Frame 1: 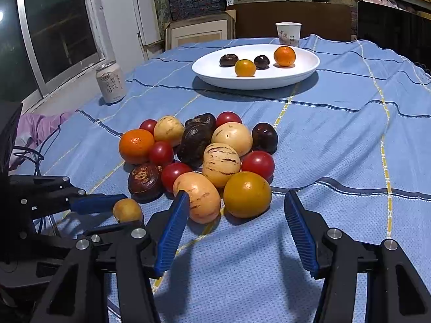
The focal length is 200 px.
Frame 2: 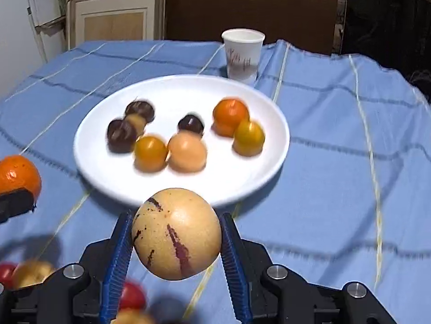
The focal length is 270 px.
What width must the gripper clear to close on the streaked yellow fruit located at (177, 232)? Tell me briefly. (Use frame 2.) Roughly 1.4 inches.
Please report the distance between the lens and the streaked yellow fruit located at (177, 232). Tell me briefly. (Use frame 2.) Maybe 4.0 inches.
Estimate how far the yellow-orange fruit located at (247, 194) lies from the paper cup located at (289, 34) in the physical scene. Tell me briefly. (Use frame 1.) Just about 19.5 inches.
